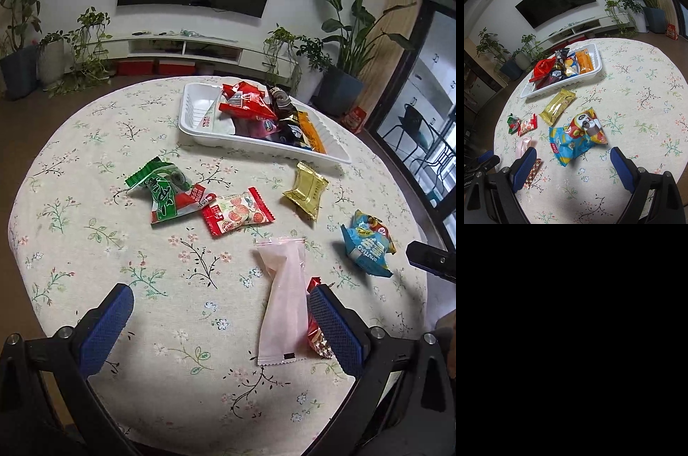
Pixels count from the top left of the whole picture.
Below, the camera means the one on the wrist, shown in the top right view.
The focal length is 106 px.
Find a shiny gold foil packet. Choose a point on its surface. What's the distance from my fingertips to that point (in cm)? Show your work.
Where the fingertips would meet: at (573, 148), depth ≈ 12.9 cm
Shiny gold foil packet: at (557, 106), depth ≈ 21.7 cm
Ahead = object depth - fingertip depth = 21.7 - 12.9 = 8.8 cm
Right of the fingertips ≈ -3.3 cm
Down from the fingertips ≈ -6.4 cm
Straight-line distance = sqrt(ahead^2 + right^2 + down^2) = sqrt(8.8^2 + (-3.3)^2 + (-6.4)^2) = 11.4 cm
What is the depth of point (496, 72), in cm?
197.8
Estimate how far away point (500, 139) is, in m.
0.314
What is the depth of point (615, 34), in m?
1.242
